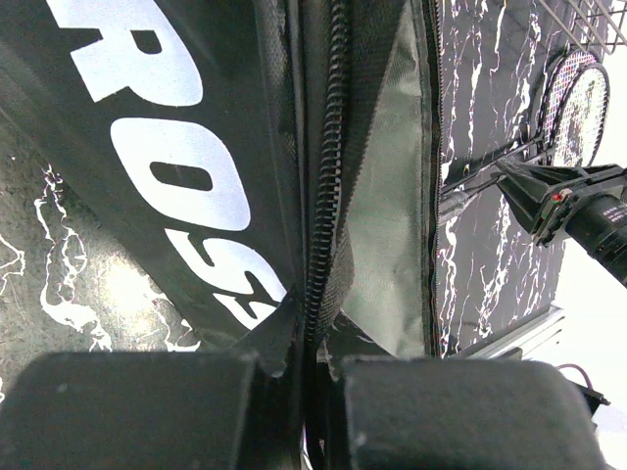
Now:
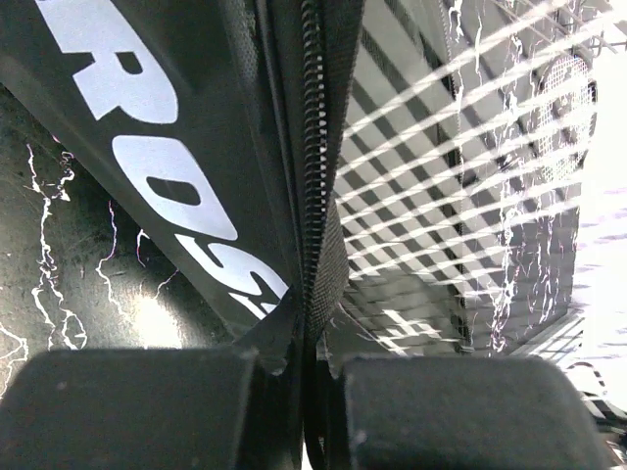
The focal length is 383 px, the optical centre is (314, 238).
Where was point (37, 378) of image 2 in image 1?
on the gripper
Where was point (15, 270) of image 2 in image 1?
[18, 177]
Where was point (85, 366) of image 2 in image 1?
on the gripper
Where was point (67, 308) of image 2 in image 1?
[69, 227]
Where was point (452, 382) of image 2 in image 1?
on the gripper
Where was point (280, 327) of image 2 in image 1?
on the gripper
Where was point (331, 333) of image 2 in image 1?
on the gripper
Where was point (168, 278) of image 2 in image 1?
hidden
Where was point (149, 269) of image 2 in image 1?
hidden
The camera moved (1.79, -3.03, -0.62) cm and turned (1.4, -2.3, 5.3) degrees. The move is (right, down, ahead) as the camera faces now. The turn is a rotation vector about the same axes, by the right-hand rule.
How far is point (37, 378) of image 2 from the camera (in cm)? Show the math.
Same point in image 1: it moves with the camera, so can't triangulate
Depth by eye ≈ 3.2 cm
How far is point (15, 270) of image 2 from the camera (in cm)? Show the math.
Same point in image 1: (18, 177)
Lens distortion: small
Corrected for the turn = (18, 177) rotated by (-1.4, 2.3, -5.3) degrees = (39, 214)
Shift in y = 214 - 270 = -56 px
Pixels from centre = 214 - 238 = -24 px
Depth = (focal length * move down - pixels from centre * move ahead) / shift = (383 * (-3.03) - (-24) * (-0.62)) / (-56) = (-1160.49 - 14.88) / (-56) = -1175.37 / (-56) = 21.0 cm
